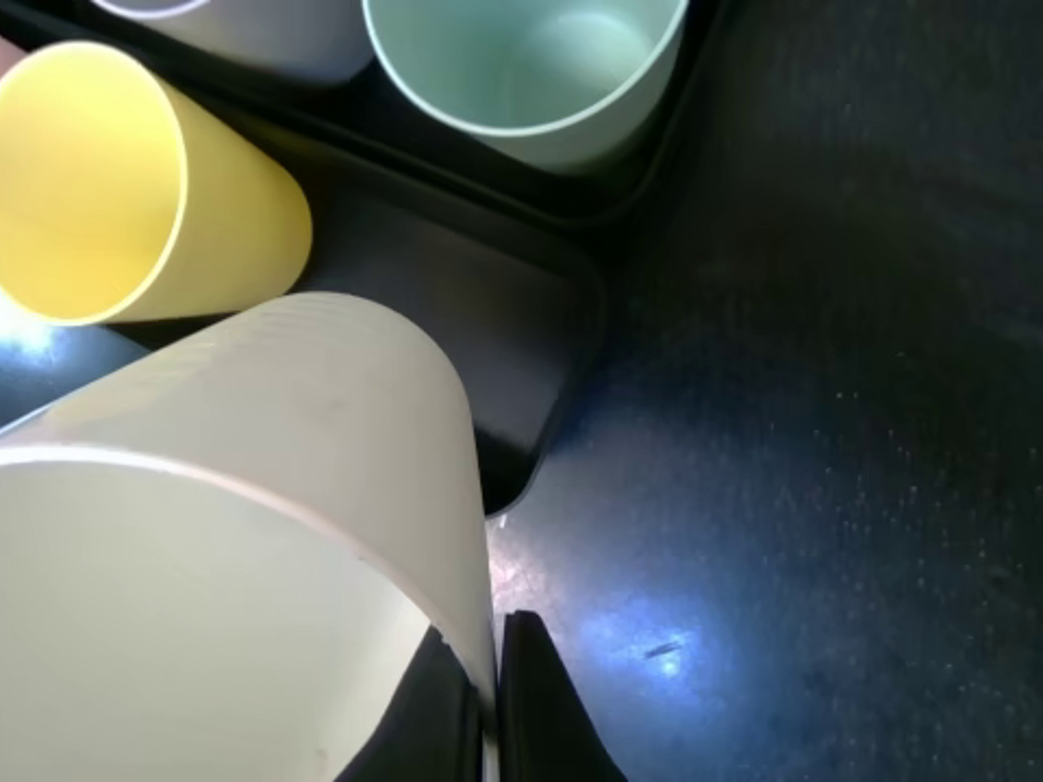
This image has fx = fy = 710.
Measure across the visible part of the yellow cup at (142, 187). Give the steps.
True size ≈ 6.8 cm
Edges: (47, 319), (199, 108)
Apparent size = √((199 − 47)² + (319 − 108)²) = 260 px
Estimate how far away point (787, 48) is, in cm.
20.7
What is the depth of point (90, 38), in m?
0.26
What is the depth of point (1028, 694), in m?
0.20
